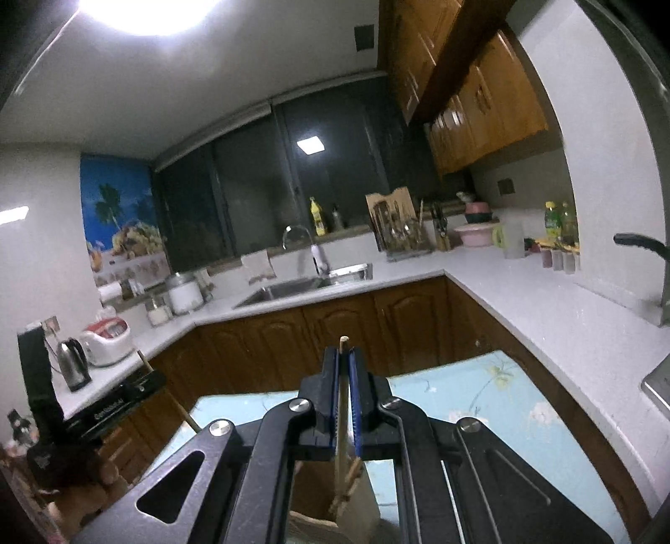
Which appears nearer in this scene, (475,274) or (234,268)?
(475,274)

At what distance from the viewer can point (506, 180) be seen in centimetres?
117.7

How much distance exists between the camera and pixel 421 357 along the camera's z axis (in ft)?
4.158

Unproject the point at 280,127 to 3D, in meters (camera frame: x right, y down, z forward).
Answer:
(-0.470, -1.249, 1.707)

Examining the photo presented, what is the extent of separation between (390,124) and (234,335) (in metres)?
1.794

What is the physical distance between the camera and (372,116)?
1.618m

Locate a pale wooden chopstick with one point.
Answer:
(344, 376)

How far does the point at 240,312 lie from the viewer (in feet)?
4.319

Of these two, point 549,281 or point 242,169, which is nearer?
point 549,281

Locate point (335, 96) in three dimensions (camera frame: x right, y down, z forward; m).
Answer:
(-0.043, -1.477, 1.606)

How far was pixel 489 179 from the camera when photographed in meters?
1.372

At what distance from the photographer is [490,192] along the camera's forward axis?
1409 millimetres

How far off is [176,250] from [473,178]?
8.510 feet

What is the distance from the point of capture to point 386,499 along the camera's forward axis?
0.259 meters

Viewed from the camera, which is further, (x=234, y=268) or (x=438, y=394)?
(x=234, y=268)

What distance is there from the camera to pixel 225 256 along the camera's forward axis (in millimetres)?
2010

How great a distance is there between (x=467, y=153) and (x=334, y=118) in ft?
3.639

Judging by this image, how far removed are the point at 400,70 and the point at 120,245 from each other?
2.347m
